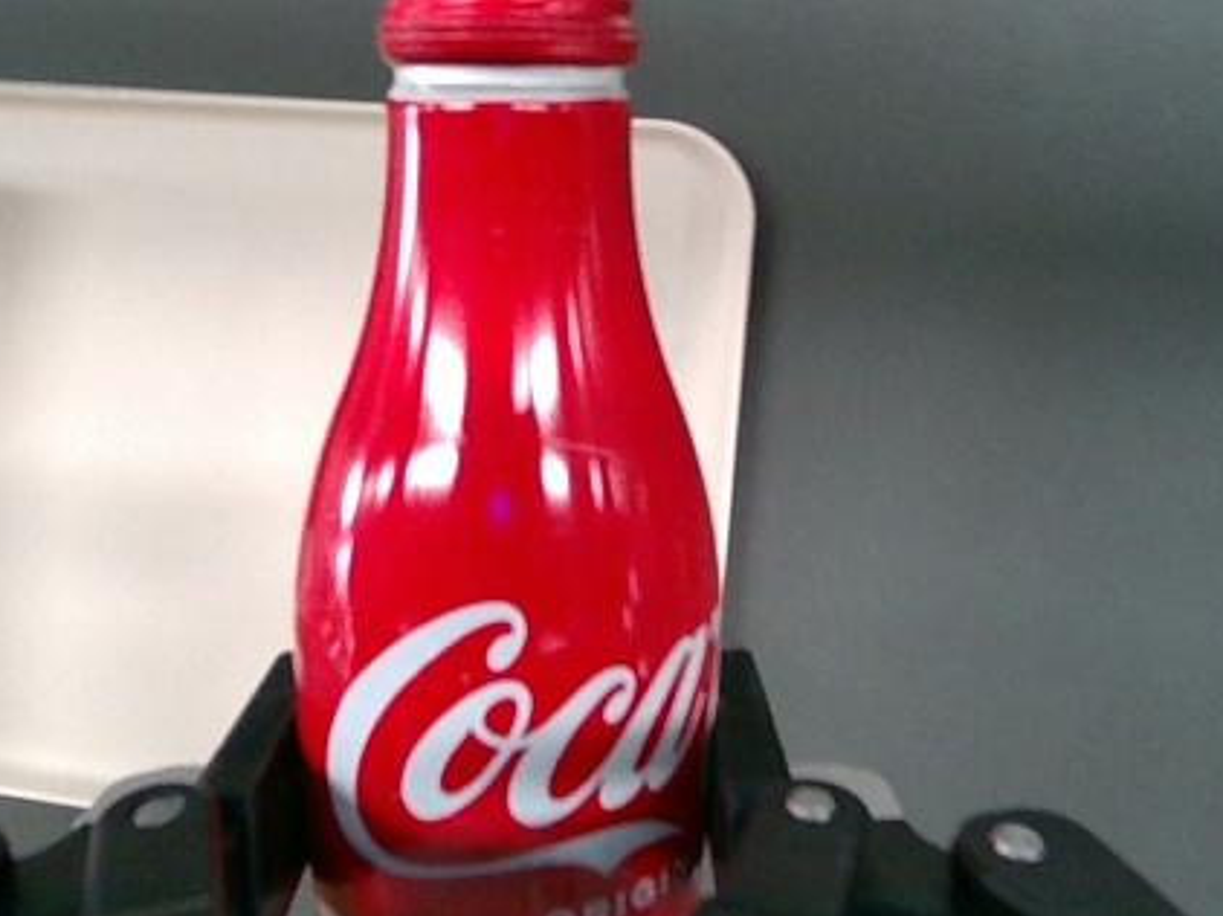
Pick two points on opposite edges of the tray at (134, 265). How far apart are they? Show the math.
Actual span ≈ 27.1 cm
Edges: (56, 801), (80, 88)
Apparent span = √((80 − 56)² + (801 − 88)²) = 713 px
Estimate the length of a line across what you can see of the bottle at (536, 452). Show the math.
Actual span ≈ 3.9 cm
Edges: (323, 452), (694, 452)
Apparent span = 694 − 323 = 371 px
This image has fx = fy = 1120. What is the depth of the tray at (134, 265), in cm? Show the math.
Depth = focal length × actual span ÷ apparent span = 1120 × 27.1 ÷ 713 = 42.6 cm
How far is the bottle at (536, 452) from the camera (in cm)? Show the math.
Depth = focal length × actual span ÷ apparent span = 1120 × 3.9 ÷ 371 = 11.8 cm
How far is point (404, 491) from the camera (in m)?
0.110
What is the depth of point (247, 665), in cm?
41.1
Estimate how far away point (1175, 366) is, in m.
0.373
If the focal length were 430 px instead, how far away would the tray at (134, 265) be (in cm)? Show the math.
Depth = focal length × actual span ÷ apparent span = 430 × 27.1 ÷ 713 = 16.3 cm
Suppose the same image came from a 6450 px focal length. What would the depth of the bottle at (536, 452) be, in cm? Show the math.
Depth = focal length × actual span ÷ apparent span = 6450 × 3.9 ÷ 371 = 67.8 cm
